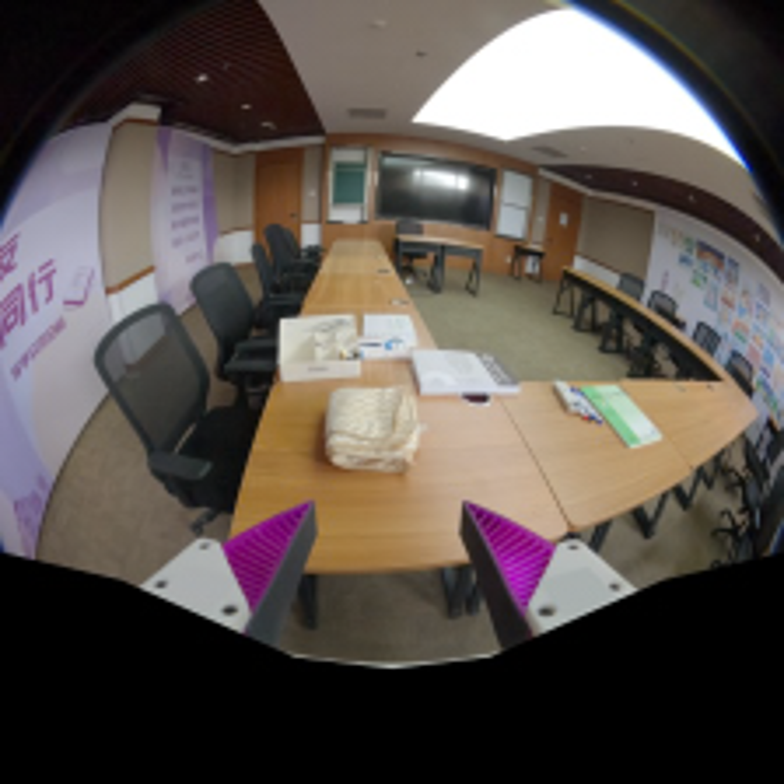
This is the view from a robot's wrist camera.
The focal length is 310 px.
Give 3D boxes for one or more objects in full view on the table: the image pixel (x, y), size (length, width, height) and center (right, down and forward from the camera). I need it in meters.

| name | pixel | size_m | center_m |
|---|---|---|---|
| folded beige cloth | [365, 428] | [0.178, 0.165, 0.065] | [-0.041, 0.075, 0.601] |

